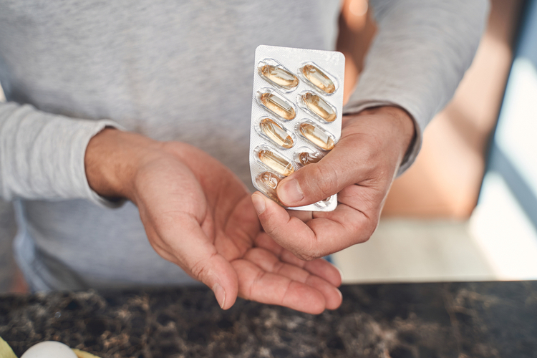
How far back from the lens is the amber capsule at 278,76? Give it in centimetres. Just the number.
27.9
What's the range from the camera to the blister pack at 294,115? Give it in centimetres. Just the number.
29.0
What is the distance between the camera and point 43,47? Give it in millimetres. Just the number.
323
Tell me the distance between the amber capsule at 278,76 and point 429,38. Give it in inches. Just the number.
5.2
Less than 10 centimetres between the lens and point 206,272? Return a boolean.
False
